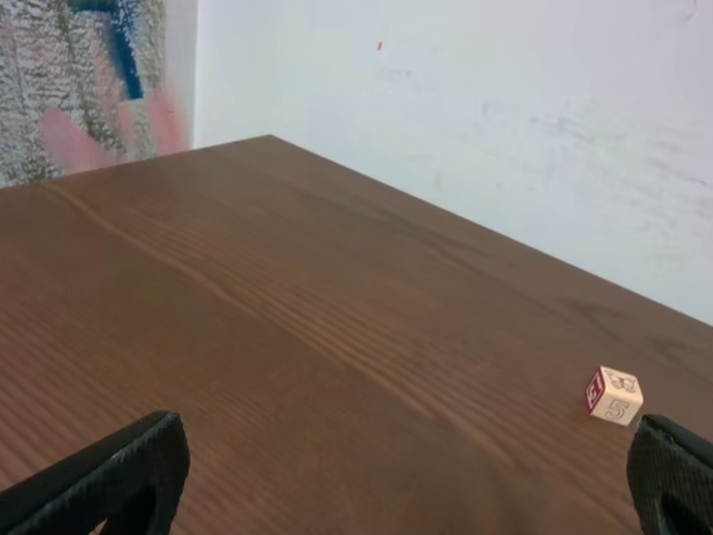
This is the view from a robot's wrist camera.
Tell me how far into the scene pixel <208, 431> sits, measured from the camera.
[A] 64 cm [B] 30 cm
B
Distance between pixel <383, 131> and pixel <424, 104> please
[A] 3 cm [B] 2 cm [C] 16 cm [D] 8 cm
D
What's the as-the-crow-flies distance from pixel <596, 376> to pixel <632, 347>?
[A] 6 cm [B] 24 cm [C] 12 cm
C
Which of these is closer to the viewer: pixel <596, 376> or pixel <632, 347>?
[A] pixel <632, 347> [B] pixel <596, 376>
B
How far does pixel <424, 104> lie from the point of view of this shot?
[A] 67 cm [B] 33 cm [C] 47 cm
A
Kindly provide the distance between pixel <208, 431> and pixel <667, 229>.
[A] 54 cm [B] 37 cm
A
